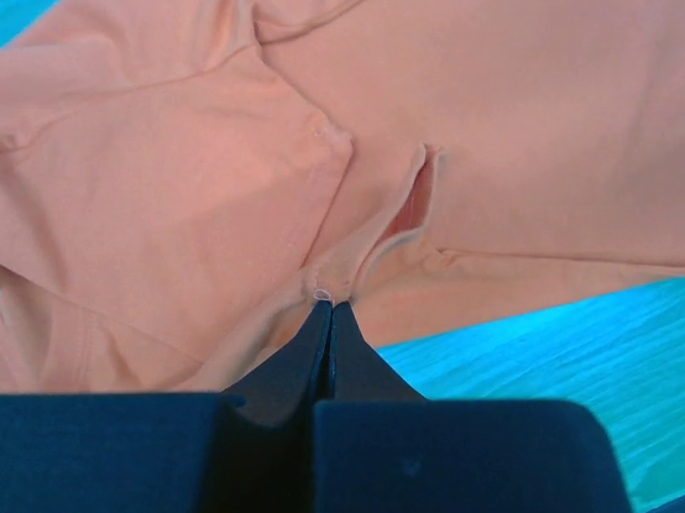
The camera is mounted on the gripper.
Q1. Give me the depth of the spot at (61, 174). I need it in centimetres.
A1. 27.4

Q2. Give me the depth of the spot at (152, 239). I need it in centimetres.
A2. 28.0

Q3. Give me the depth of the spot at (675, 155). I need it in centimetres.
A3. 28.2

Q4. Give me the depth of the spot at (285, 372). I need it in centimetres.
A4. 8.9

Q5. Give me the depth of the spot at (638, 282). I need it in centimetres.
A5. 28.8

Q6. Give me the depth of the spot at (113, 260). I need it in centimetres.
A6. 27.9

